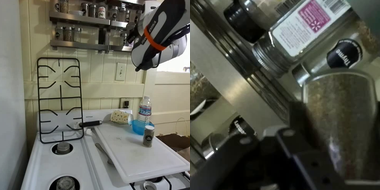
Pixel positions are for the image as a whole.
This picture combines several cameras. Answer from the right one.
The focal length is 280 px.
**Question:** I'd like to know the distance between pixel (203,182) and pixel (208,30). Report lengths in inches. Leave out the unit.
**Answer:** 8.2

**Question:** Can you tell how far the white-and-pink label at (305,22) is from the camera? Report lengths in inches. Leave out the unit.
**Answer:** 9.7

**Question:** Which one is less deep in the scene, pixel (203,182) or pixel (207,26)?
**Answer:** pixel (203,182)

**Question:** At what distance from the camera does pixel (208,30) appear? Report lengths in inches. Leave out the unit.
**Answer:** 10.8

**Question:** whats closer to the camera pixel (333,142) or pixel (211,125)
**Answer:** pixel (333,142)

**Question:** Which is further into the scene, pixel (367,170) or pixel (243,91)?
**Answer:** pixel (243,91)

